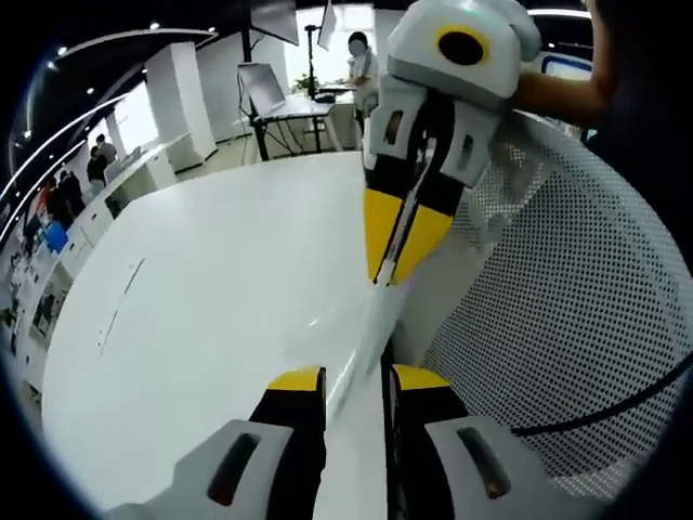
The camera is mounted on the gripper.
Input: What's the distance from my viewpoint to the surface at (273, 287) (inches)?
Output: About 13.3 inches
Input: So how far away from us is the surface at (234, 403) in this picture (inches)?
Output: About 8.5 inches
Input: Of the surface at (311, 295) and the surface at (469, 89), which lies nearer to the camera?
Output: The surface at (469, 89)
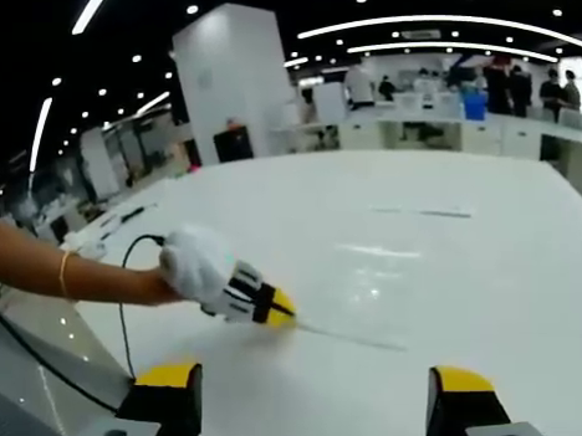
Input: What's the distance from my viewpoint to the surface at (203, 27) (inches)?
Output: About 88.2 inches
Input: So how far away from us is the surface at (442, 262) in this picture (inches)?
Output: About 15.5 inches
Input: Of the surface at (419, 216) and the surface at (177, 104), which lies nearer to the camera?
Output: The surface at (419, 216)
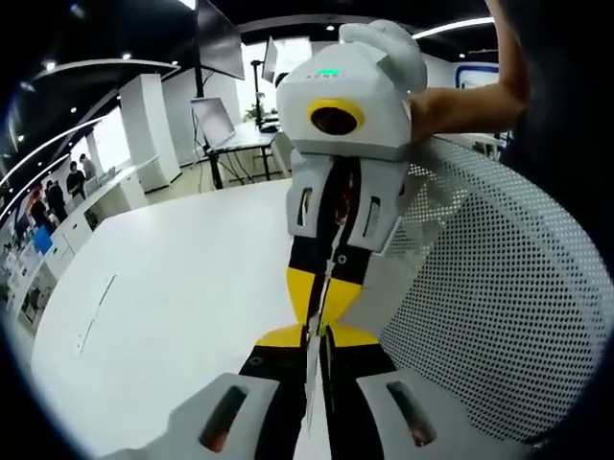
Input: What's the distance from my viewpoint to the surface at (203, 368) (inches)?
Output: About 8.5 inches
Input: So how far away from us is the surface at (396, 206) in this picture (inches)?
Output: About 4.6 inches
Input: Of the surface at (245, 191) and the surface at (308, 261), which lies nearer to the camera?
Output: The surface at (308, 261)
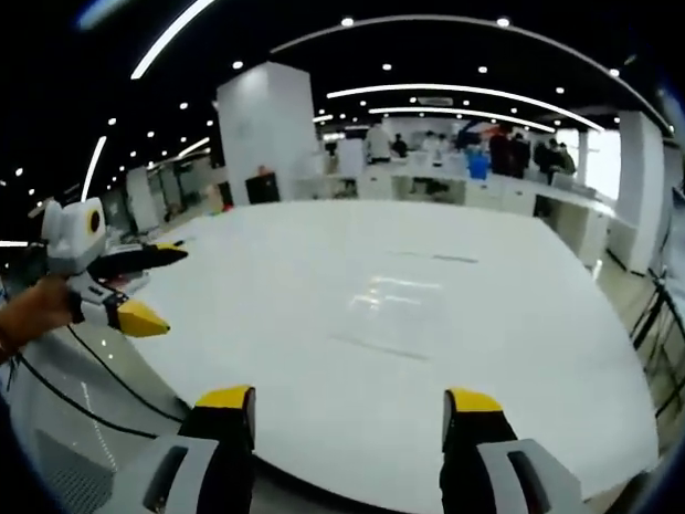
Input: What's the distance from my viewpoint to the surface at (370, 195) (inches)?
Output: About 97.8 inches
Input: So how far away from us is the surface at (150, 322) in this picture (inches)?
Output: About 5.1 inches
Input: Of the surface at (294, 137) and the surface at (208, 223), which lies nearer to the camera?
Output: The surface at (208, 223)
